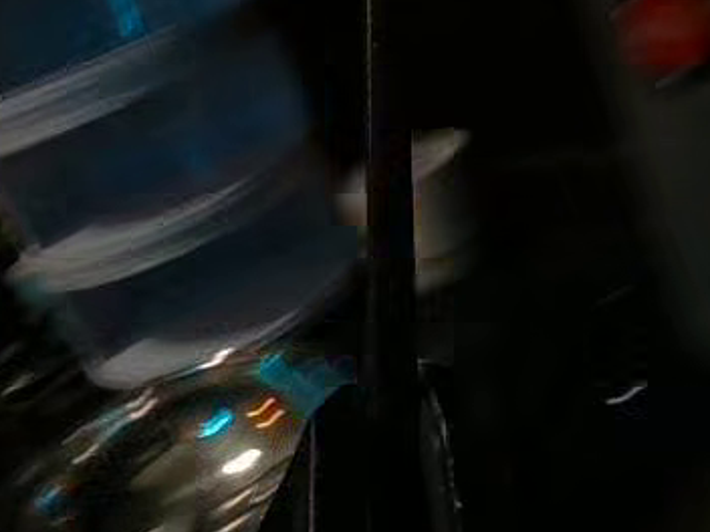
Point (33, 385) — depth? -> ~76.5 centimetres
For point (239, 192) and point (628, 63), which is farther from the camera? -> Point (239, 192)
What's the distance to point (277, 309) from the camera position? -> ~60.3 centimetres
Work out how far point (692, 77) is from the camera's viewpoint. -> ~32.3 centimetres
Out of point (216, 180) and point (39, 357), which is closer in? -> Point (216, 180)
